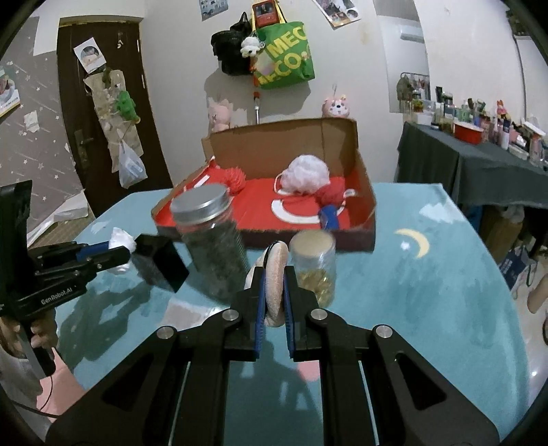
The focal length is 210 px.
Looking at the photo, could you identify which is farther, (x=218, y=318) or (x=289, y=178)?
(x=289, y=178)

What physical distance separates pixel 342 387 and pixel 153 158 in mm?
1840

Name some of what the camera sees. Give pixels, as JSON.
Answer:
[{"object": "box", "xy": [363, 192]}]

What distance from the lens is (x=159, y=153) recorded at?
1.552m

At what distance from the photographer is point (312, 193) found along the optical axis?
0.409 metres

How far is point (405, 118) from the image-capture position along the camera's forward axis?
0.984m

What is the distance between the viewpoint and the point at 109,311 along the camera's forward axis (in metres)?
0.218

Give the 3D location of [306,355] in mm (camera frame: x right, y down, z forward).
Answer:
(13, 50, 65)

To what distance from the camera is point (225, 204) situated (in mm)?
176

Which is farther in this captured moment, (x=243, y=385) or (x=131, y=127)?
(x=131, y=127)

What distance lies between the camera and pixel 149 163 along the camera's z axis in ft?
4.792

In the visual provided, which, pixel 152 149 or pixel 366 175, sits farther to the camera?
pixel 152 149

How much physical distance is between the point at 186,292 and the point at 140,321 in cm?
7.7

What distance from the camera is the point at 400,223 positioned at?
29.6 cm

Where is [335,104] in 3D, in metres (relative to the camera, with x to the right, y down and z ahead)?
(0.349, -0.632, 1.017)

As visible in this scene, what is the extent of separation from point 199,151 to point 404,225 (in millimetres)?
1534

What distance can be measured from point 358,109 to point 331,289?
3.947 feet

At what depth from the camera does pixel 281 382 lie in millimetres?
142
